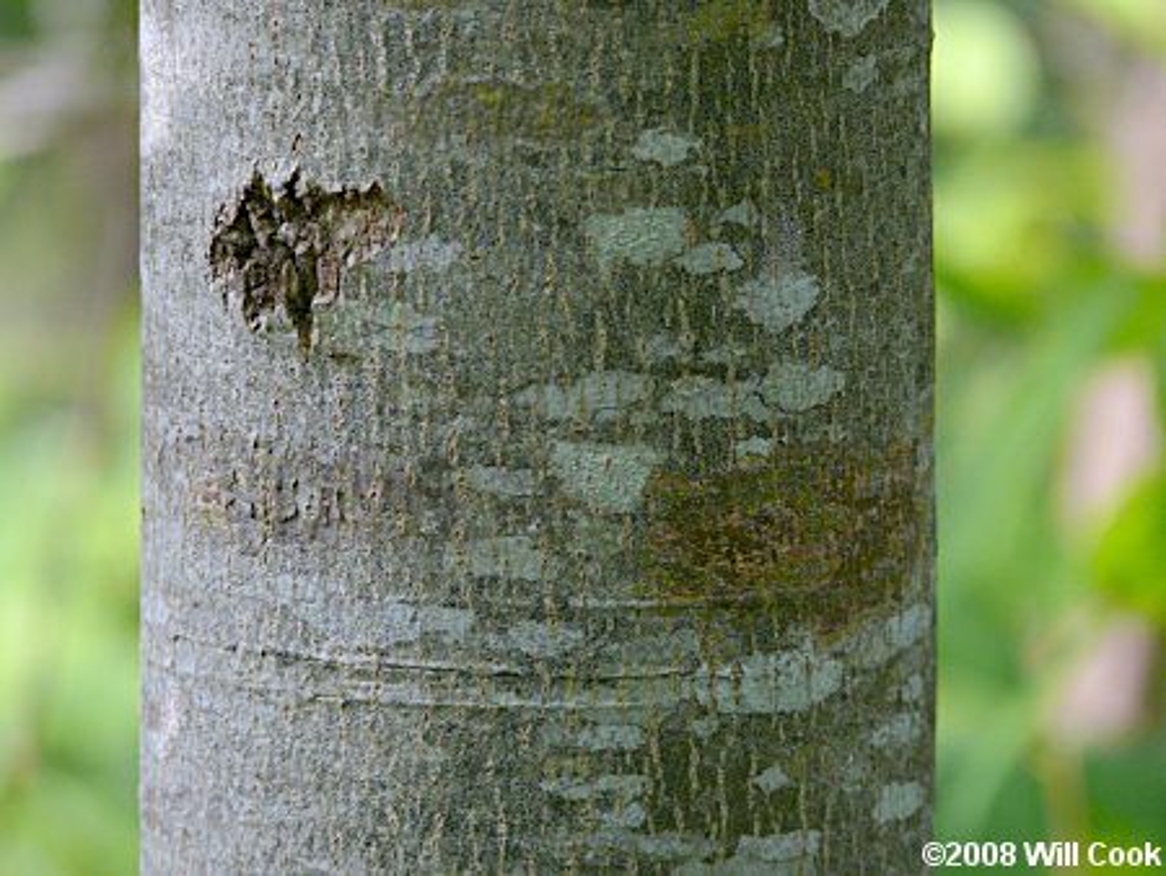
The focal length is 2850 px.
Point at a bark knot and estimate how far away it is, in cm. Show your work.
Pixel: (296, 247)
Edges: (221, 281), (392, 203)
Size in the image = √((392 - 221)² + (281 - 203)²) = 188 px
Physical size ≈ 4.8 cm
Distance = focal length · physical size / size in the image = 2850 · 4.8 / 188 = 72.8 cm
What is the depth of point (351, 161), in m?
0.71
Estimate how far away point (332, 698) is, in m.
0.73
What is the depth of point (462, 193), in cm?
70.7
